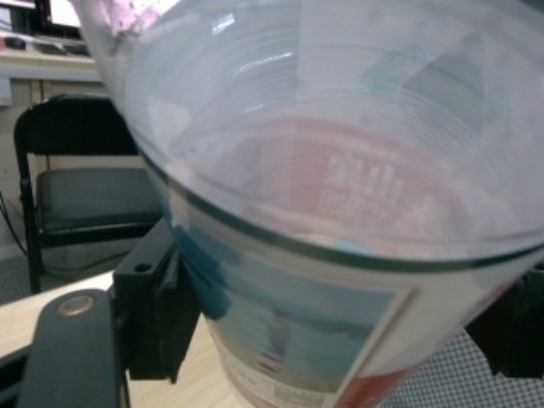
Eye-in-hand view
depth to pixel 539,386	18.4 centimeters
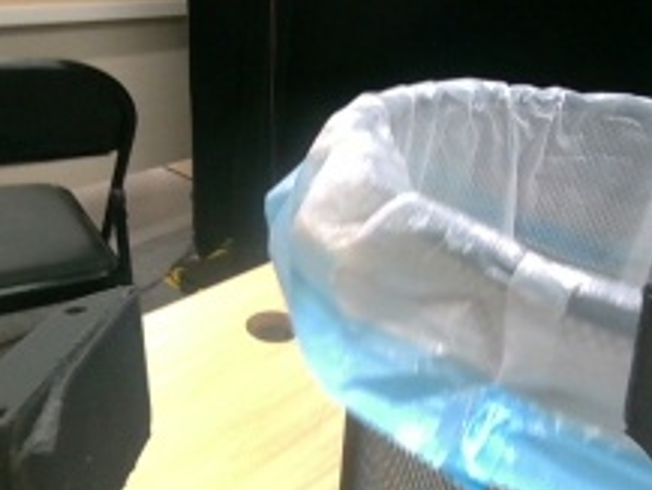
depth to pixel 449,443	16.3 centimeters
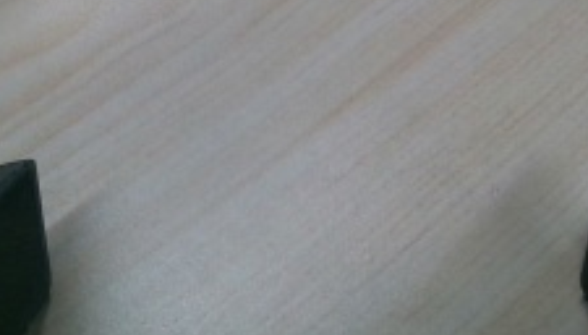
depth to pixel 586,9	12.9 centimeters
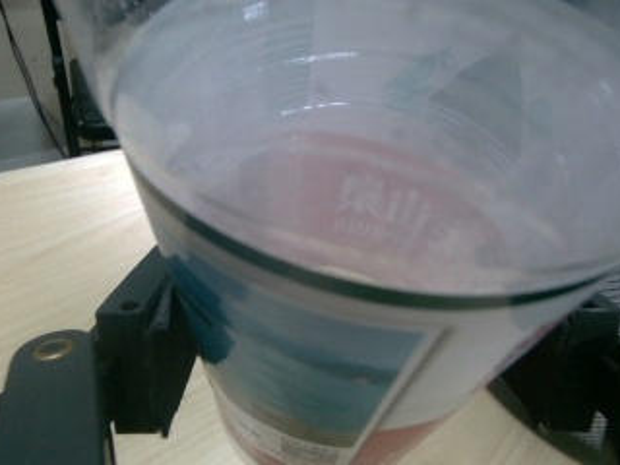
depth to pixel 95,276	26.9 centimeters
